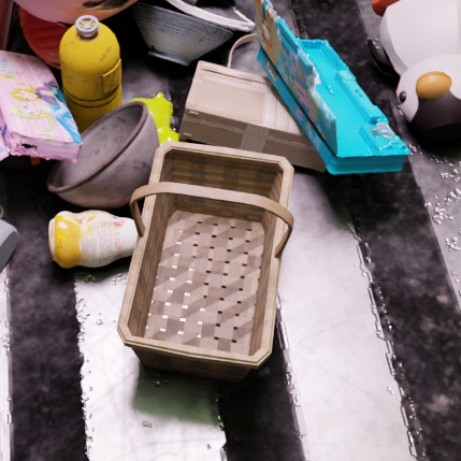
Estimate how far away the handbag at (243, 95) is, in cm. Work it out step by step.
Edge pixels: (247, 34), (321, 172)
Actual size ≈ 19.1 cm
Size in the image = sqrt((321 - 247)^2 + (172 - 34)^2) = 157 px
Focal length ≈ 990 px
Depth = focal length * actual size / size in the image = 990 * 19.1 / 157 = 120.4 cm
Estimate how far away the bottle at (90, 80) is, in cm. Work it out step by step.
Edge pixels: (83, 14), (93, 123)
Actual size ≈ 12.7 cm
Size in the image = sqrt((93 - 83)^2 + (123 - 14)^2) = 109 px
Depth = focal length * actual size / size in the image = 990 * 12.7 / 109 = 115.3 cm
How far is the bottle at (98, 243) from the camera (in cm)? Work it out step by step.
Edge pixels: (48, 240), (137, 238)
Actual size ≈ 9.8 cm
Size in the image = sqrt((137 - 48)^2 + (240 - 238)^2) = 89 px
Depth = focal length * actual size / size in the image = 990 * 9.8 / 89 = 109.0 cm
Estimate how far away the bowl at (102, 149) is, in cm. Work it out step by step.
Edge pixels: (146, 106), (61, 199)
Actual size ≈ 14.2 cm
Size in the image = sqrt((146 - 61)^2 + (199 - 106)^2) = 126 px
Depth = focal length * actual size / size in the image = 990 * 14.2 / 126 = 111.6 cm
